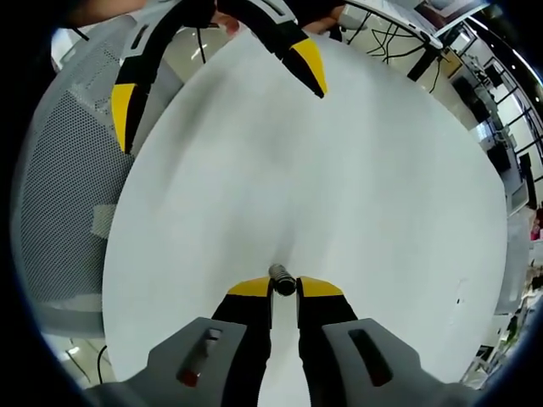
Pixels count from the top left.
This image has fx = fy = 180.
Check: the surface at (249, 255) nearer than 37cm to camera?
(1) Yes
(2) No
1
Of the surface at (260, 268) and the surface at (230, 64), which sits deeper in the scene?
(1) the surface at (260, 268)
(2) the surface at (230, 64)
2
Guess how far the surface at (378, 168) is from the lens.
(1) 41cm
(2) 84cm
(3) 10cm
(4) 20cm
4
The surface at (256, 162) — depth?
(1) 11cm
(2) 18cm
2
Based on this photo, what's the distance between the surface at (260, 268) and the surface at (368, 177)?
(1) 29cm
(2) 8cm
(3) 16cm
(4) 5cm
3
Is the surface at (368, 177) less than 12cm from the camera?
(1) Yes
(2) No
2
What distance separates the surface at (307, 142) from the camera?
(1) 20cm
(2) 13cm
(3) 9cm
1
